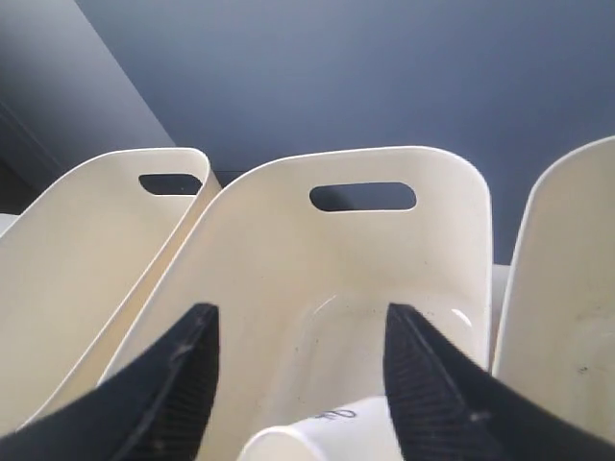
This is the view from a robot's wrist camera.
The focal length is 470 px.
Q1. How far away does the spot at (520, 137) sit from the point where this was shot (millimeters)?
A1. 632

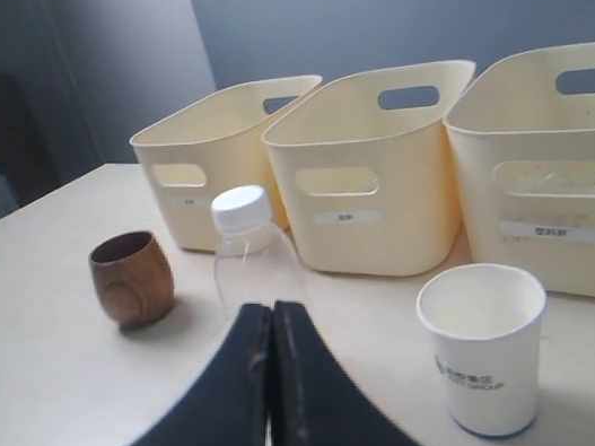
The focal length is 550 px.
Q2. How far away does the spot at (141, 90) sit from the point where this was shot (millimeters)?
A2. 1577

